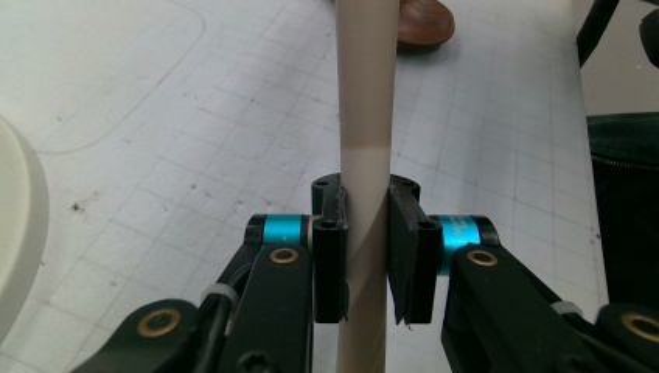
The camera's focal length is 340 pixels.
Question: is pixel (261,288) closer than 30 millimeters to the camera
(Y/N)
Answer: N.

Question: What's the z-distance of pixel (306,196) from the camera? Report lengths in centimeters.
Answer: 17.8 centimeters.

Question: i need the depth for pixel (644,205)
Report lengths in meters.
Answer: 0.245 meters.

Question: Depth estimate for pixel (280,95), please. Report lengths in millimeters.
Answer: 212 millimeters.

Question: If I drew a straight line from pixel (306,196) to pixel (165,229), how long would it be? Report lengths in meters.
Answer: 0.070 meters.

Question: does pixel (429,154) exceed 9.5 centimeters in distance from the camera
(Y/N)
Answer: Y.

